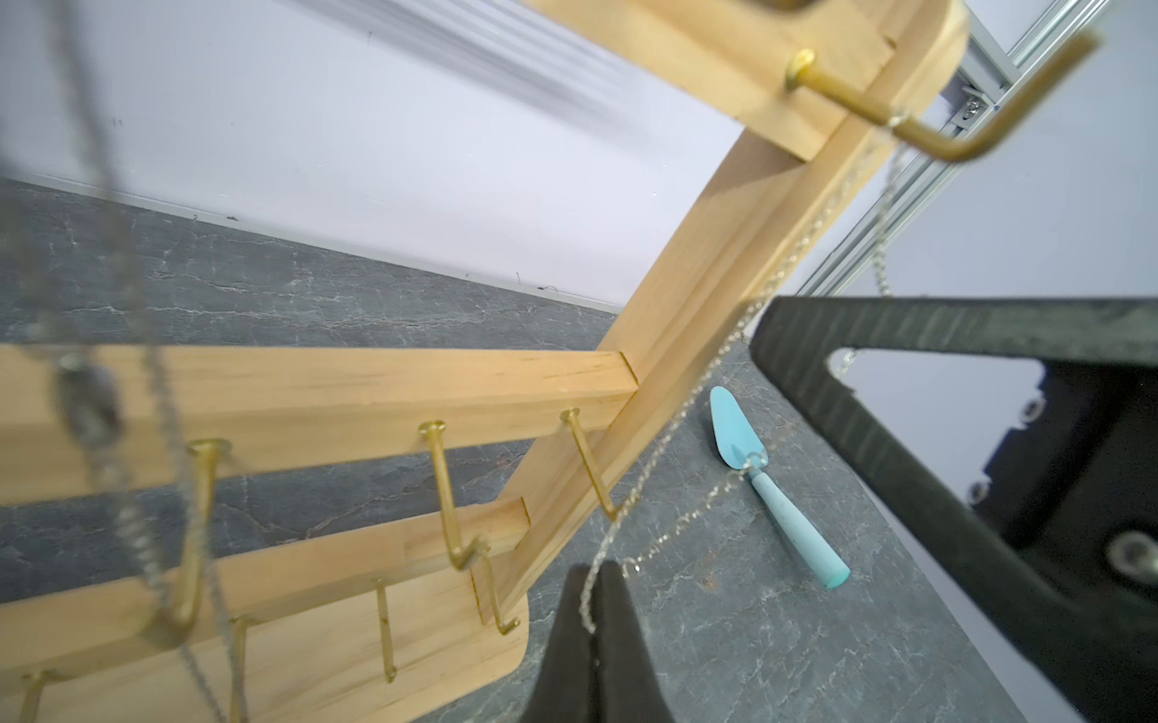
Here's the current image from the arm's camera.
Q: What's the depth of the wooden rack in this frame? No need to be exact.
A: Approximately 20 cm
